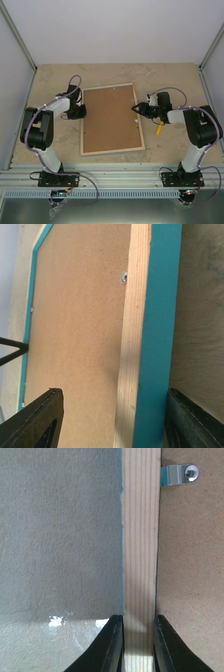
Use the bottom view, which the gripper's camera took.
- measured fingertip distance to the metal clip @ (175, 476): 0.074 m.
